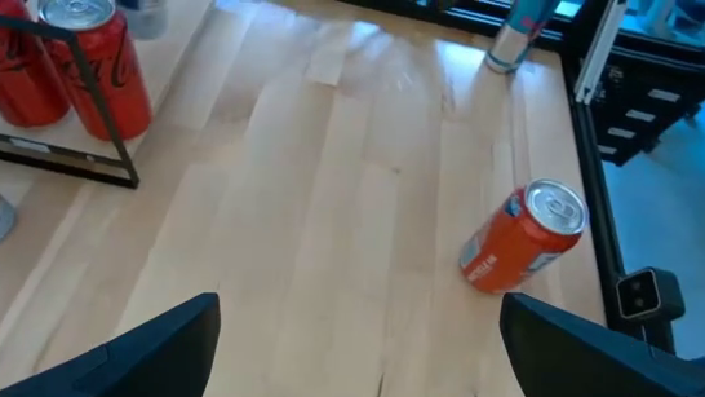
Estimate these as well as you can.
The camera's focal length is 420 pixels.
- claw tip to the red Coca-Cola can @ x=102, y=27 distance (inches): 12.5
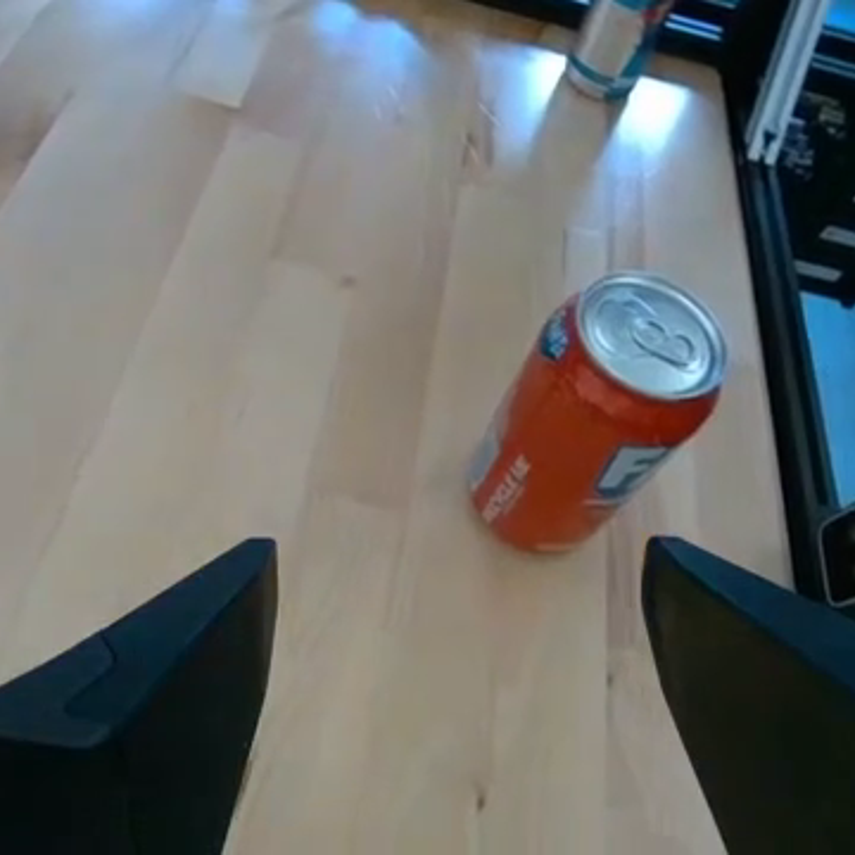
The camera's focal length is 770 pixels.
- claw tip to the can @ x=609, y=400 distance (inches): 6.3
